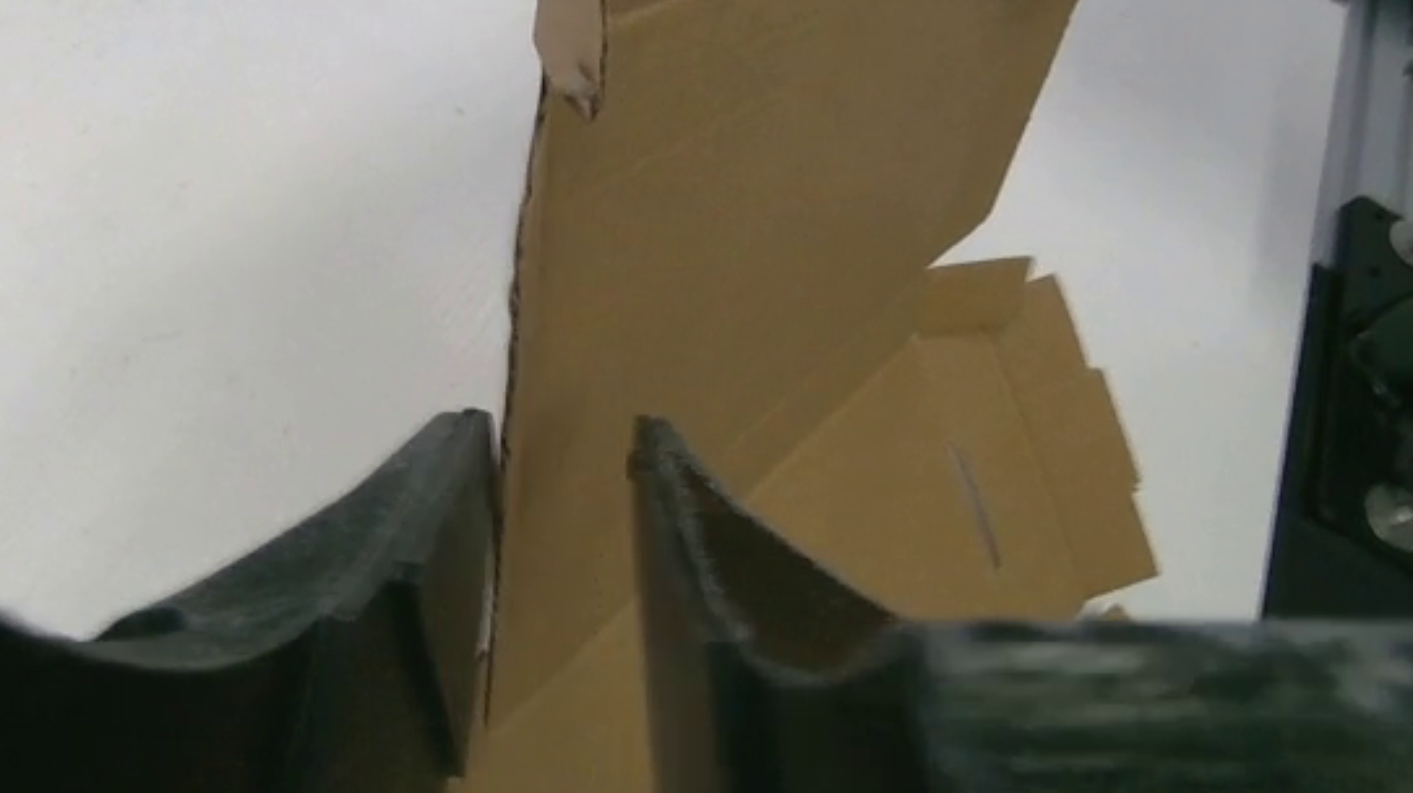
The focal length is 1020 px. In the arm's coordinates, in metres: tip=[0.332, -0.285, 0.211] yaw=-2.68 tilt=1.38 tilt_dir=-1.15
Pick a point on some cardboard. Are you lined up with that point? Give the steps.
Cardboard: pixel (796, 58)
Spot straight below the gripper: (536, 468)
Gap right in the image: about 0.037 m
Gap up in the image: about 0.066 m
Image right, in the arm's axes = (cos(yaw), sin(yaw)) = (cos(-2.68), sin(-2.68)) = (-0.895, -0.445)
Image up, in the arm's axes = (-sin(yaw), cos(yaw)) = (0.445, -0.895)
Move = gap right * image right + gap up * image up = 0.037 * (-0.895, -0.445) + 0.066 * (0.445, -0.895) = (-0.004, -0.076) m
Target = tip + move = (0.332, -0.285) + (-0.004, -0.076) = (0.328, -0.361) m
Length of the move = sqrt((-0.004)^2 + (-0.076)^2) = 0.076 m
Lined up (within 0.02 m)? 0.076 >= 0.02, so no
